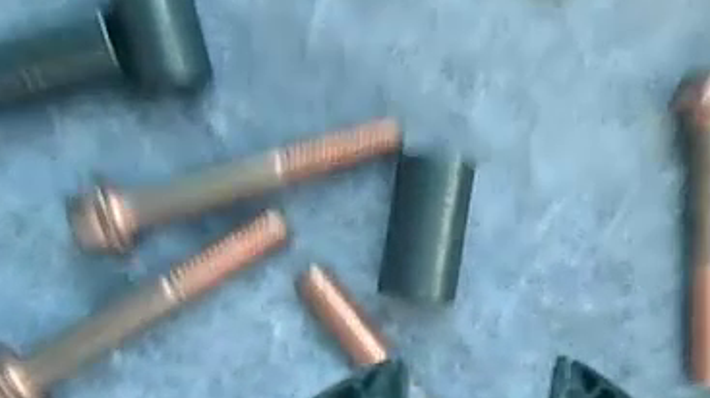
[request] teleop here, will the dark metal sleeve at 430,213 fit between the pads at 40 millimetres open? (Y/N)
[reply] Y
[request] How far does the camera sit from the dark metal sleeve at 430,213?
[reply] 19.4 centimetres
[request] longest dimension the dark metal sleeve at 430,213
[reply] 3.3 centimetres
